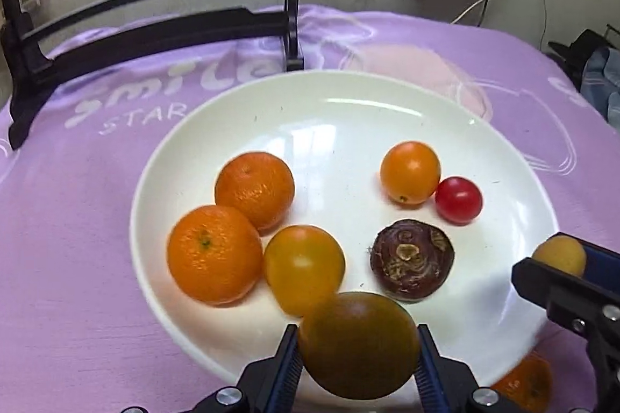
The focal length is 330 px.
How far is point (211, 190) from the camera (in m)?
0.193
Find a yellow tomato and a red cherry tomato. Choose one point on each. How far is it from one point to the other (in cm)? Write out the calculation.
Yellow tomato: pixel (303, 268), depth ≈ 14.0 cm
Red cherry tomato: pixel (458, 199), depth ≈ 19.2 cm
Gap across the image ≈ 9.3 cm
Depth gap = 19.2 - 14.0 = 5.2 cm
Straight-line distance = sqrt(gap across the image^2 + depth gap^2) = sqrt(9.3^2 + 5.2^2) = 10.7 cm
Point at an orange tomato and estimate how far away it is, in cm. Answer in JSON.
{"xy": [409, 172], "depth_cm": 18.8}
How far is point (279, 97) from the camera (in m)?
0.234
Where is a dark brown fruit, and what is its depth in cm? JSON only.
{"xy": [412, 259], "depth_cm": 16.0}
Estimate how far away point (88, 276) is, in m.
0.155
